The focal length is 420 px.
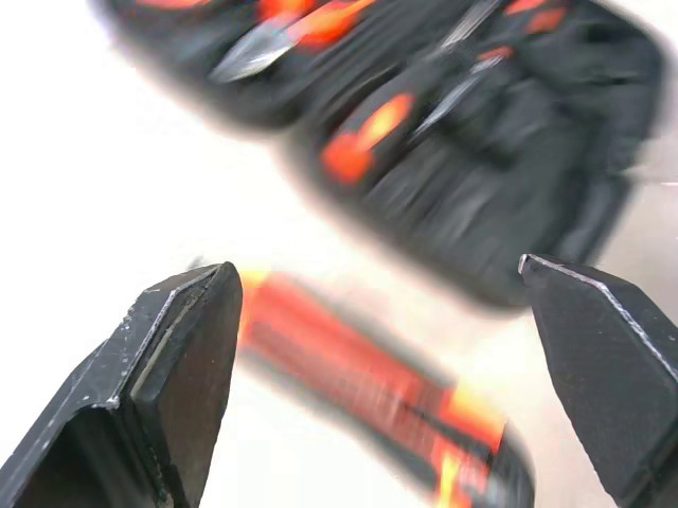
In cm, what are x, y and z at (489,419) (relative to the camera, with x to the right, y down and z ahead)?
(5.6, 6.2, 15.5)

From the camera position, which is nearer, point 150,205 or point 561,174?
point 150,205

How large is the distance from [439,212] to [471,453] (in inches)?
3.91

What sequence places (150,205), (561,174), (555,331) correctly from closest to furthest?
1. (555,331)
2. (150,205)
3. (561,174)

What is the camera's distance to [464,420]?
0.154m

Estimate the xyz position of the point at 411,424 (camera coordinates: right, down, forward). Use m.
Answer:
(0.026, 0.062, 0.151)

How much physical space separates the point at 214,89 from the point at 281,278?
90 millimetres

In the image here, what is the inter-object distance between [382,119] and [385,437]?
0.139 meters

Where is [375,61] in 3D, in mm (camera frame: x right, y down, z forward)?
(19, -100, 217)

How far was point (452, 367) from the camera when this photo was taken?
0.178m

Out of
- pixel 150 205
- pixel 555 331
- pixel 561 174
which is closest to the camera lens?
pixel 555 331

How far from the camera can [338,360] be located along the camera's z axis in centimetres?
15.9

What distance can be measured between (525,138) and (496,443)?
15.6cm

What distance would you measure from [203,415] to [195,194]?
0.133 meters

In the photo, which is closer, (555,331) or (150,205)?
(555,331)

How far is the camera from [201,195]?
0.614 ft

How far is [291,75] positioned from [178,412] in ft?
0.585

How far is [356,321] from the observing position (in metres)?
0.178

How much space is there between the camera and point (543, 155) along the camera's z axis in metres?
0.227

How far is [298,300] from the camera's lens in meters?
0.171

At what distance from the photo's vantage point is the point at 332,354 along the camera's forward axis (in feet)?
0.523

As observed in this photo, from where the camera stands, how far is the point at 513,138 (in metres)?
0.220

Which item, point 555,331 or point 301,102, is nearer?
point 555,331
